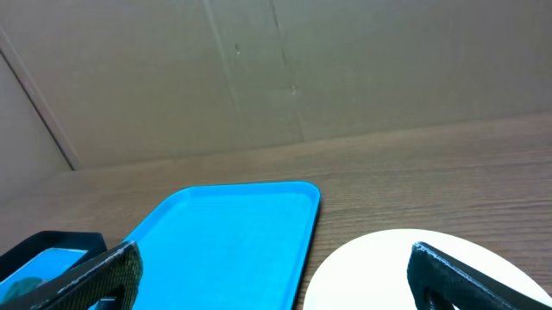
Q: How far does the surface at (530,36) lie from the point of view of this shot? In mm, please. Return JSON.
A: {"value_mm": 442}
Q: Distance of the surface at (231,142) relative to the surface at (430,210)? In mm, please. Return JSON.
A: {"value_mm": 477}
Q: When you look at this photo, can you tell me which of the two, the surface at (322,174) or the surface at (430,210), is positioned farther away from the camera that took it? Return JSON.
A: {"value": "surface at (322,174)"}
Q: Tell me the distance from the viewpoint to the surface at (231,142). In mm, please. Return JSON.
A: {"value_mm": 702}
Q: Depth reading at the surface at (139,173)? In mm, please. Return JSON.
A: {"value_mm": 739}
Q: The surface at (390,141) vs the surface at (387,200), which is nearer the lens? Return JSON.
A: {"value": "surface at (387,200)"}
